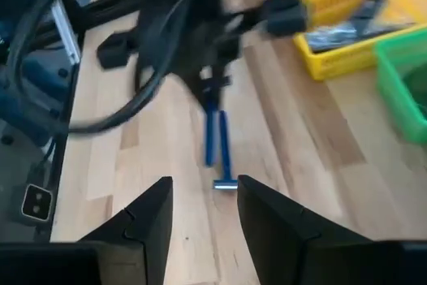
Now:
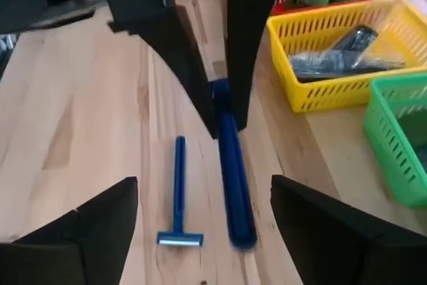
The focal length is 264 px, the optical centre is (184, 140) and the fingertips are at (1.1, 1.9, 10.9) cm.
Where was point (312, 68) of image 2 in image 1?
[326, 41]
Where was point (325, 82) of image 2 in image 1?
[337, 50]
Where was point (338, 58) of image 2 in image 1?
[350, 28]
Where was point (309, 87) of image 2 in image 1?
[323, 57]
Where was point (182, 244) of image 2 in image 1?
[231, 188]
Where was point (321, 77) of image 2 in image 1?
[334, 47]
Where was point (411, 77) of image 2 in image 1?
[412, 35]
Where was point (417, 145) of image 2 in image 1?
[421, 92]
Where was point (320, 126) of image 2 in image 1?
[338, 88]
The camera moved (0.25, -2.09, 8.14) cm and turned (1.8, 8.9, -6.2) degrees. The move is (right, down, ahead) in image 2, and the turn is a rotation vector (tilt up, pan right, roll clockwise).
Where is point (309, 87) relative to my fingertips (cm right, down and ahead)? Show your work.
In image 1: (323, 57)
Lens distortion: small
Corrected for the turn = (323, 57) rotated by (-1.8, -8.9, 6.2) degrees = (280, 83)
Shift in x = 280 - 309 = -29 px
Pixels from centre = 280 - 184 = 96 px
Depth = (focal length * move right - pixels from centre * move ahead) / shift = (264 * 0.25 - 96 * 8.14) / (-29) = (66 - 781.44) / (-29) = -715.44 / (-29) = 24.7 cm
Right of the camera = (x - centre x) * depth / focal length = (309 - 184) * 24.7 / 264 = 11.7 cm
Down from the camera = (y - centre y) * depth / focal length = (87 - 140) * 24.7 / 264 = -5.0 cm
Offset = (right, down, depth) - fingertips = (11.7, -5.0, 24.7) - (1.1, 1.9, 10.9) = (10.6, -6.9, 13.8) cm
Between the fingers? no
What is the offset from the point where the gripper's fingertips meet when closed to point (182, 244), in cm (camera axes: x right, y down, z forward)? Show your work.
In image 1: (231, 188)
Lens distortion: small
Corrected for the turn = (231, 188) rotated by (-1.8, -8.9, 6.2) degrees = (184, 198)
Shift in y = 198 - 244 = -46 px
Pixels from centre = 198 - 140 = 58 px
Depth = (focal length * move down - pixels from centre * move ahead) / shift = (264 * (-2.09) - 58 * 8.14) / (-46) = (-551.76 - 472.12) / (-46) = -1023.88 / (-46) = 22.3 cm
Right of the camera = (x - centre x) * depth / focal length = (182 - 184) * 22.3 / 264 = -0.2 cm
Down from the camera = (y - centre y) * depth / focal length = (244 - 140) * 22.3 / 264 = 8.8 cm
Offset = (right, down, depth) - fingertips = (-0.2, 8.8, 22.3) - (1.1, 1.9, 10.9) = (-1.3, 6.9, 11.4) cm
Between the fingers? no
